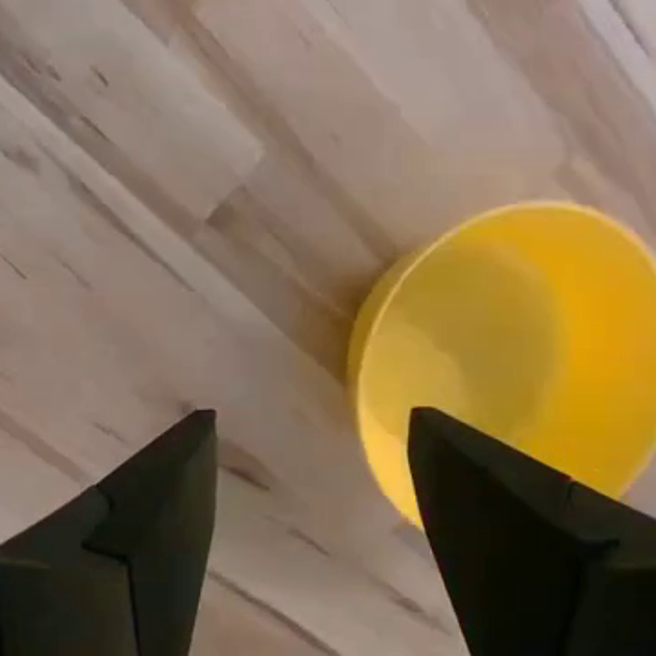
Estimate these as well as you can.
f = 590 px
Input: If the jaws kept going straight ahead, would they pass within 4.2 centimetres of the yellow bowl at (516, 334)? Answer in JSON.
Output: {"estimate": false}
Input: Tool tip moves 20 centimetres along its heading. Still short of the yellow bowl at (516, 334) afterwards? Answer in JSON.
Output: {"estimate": false}
